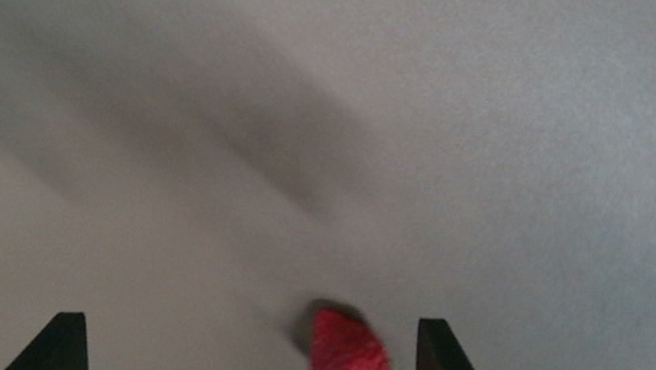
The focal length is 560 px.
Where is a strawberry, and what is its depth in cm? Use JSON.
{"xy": [349, 357], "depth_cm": 20.8}
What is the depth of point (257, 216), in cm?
21.9
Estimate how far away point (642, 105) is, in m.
0.194
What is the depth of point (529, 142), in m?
0.201
